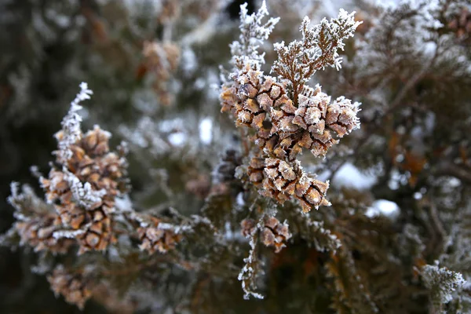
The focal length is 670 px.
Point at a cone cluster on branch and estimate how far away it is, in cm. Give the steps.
Position in the image: (287, 109)
Opposite edges: (264, 7), (304, 211)
Span in the image = √((304 - 264)² + (211 - 7)²) = 208 px
True span ≈ 9.5 cm
Distance = focal length · true span / span in the image = 670 · 9.5 / 208 = 30.6 cm
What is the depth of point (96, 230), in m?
0.36
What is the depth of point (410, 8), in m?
0.40
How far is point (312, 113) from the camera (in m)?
0.29
